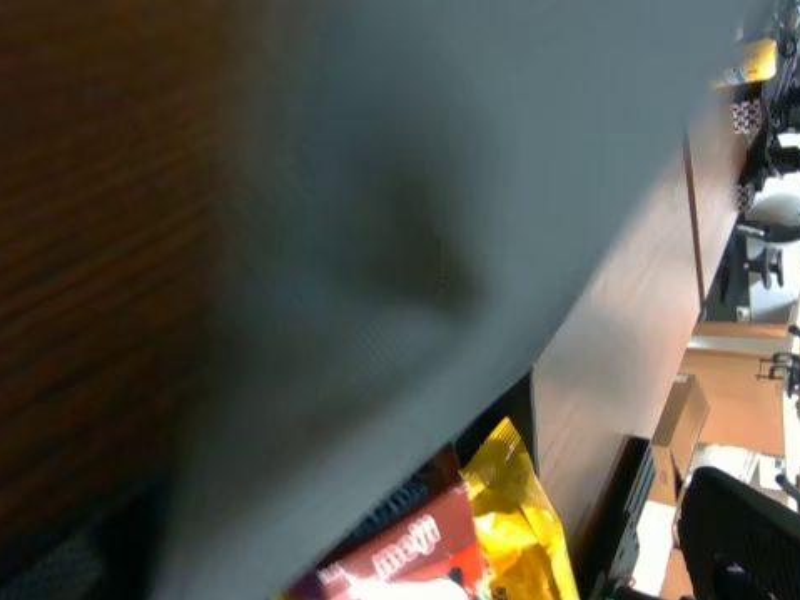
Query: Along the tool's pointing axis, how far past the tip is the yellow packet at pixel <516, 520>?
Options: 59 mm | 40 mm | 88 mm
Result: 88 mm
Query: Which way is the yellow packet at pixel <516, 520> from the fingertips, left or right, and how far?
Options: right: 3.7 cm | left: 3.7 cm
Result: right: 3.7 cm
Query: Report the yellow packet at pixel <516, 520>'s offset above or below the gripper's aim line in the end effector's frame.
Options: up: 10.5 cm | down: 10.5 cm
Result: down: 10.5 cm
